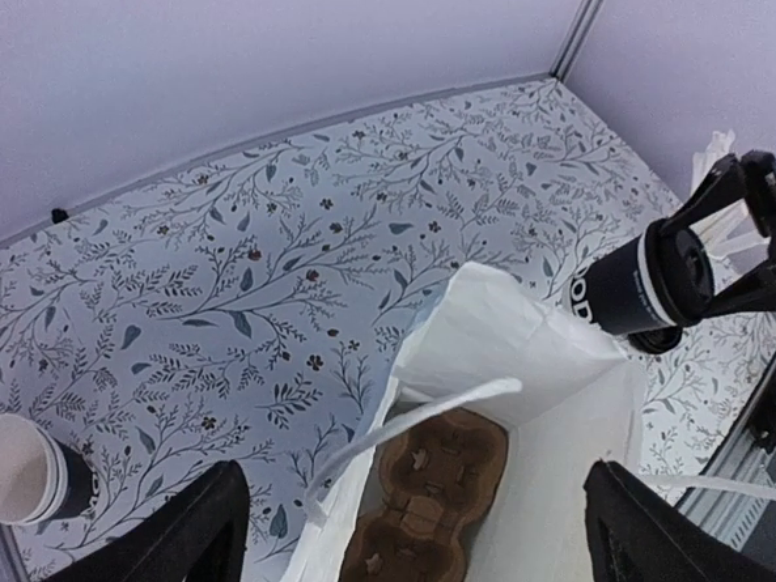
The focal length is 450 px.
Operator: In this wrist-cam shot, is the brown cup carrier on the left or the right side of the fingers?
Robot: right
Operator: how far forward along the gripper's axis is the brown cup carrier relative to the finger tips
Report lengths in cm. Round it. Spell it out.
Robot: twenty centimetres
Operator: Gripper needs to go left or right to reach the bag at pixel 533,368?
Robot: right
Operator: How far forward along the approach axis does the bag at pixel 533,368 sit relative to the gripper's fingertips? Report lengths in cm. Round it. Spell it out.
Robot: fifteen centimetres
